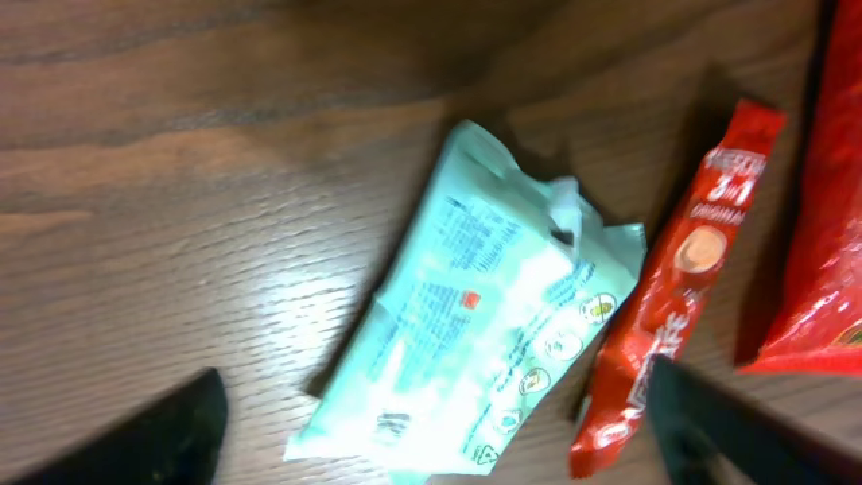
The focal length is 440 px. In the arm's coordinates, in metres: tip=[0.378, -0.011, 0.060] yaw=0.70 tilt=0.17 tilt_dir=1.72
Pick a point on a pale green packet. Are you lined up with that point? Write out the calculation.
Pale green packet: at (499, 297)
Going straight down, the gripper lands at: (413, 307)
Gap right in the picture ≈ 0.028 m
Gap up in the picture ≈ 0.002 m
Picture right, in the arm's axes = (cos(yaw), sin(yaw)) = (cos(0.70), sin(0.70)) = (0.765, 0.644)
Picture up, in the arm's axes = (-sin(yaw), cos(yaw)) = (-0.644, 0.765)
Move = gap right × picture right + gap up × picture up = 0.028 × (0.765, 0.644) + 0.002 × (-0.644, 0.765) = (0.020, 0.020) m
Goal = tip + move = (0.378, -0.011) + (0.020, 0.020) = (0.398, 0.009) m
Length of the move = √(0.020² + 0.020²) = 0.028 m
Lined up (within 0.02 m)? 0.028 ≥ 0.02, so no
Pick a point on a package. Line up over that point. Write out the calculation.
Package: at (653, 324)
Going straight down, the gripper lands at: (413, 307)
Gap right in the picture ≈ 0.091 m
Gap up in the picture ≈ -0.016 m
Picture right, in the arm's axes = (cos(yaw), sin(yaw)) = (cos(0.70), sin(0.70)) = (0.765, 0.644)
Picture up, in the arm's axes = (-sin(yaw), cos(yaw)) = (-0.644, 0.765)
Move = gap right × picture right + gap up × picture up = 0.091 × (0.765, 0.644) + (-0.016) × (-0.644, 0.765) = (0.080, 0.046) m
Goal = tip + move = (0.378, -0.011) + (0.080, 0.046) = (0.458, 0.035) m
Length of the move = √(0.080² + 0.046²) = 0.092 m
Lined up before moving (within 0.02 m)? 0.092 ≥ 0.02, so no
